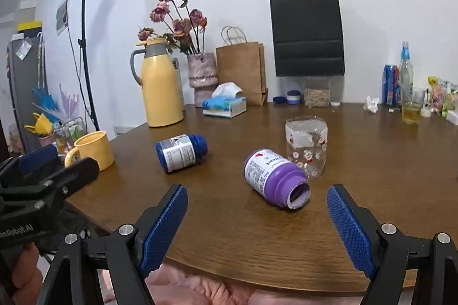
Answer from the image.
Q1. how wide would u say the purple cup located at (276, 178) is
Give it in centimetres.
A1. Something like 6.2 cm.

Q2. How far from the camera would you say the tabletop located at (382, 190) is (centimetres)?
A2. Approximately 28.8 cm.

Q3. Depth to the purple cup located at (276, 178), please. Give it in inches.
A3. 10.5 in, roughly.

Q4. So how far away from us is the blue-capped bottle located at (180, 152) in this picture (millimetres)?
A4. Looks like 383 mm.

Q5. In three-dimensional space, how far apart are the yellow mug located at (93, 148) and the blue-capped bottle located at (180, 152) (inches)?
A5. The distance is about 9.2 in.

